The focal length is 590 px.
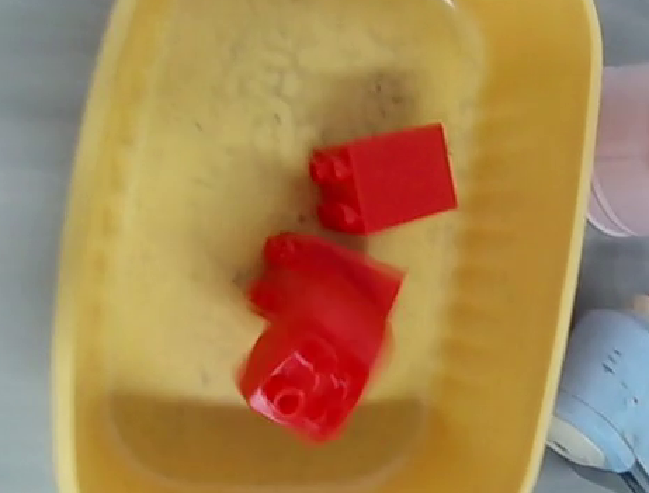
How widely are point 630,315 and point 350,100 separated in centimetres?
15.9

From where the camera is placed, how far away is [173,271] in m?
0.204

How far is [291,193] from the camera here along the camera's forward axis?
0.720 ft

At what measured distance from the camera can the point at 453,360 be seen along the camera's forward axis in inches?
9.32

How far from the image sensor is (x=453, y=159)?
0.242 m

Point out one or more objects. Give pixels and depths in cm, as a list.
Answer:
- red legos [326,342]: 17.2 cm
- yellow tub [583,117]: 19.4 cm

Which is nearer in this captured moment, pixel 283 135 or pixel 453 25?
pixel 283 135

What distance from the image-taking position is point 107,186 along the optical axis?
0.187m

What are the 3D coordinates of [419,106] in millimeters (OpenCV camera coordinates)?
(38, -58, 236)

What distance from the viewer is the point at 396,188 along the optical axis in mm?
199

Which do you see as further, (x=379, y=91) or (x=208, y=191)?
(x=379, y=91)

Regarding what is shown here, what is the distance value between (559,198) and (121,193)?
155mm

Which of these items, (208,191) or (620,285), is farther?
(620,285)

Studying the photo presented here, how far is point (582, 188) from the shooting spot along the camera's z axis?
7.62 inches

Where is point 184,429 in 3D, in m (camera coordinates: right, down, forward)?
(-0.054, 0.066, 0.207)

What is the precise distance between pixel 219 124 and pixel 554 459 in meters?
0.239

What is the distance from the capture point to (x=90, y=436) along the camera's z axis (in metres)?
0.176
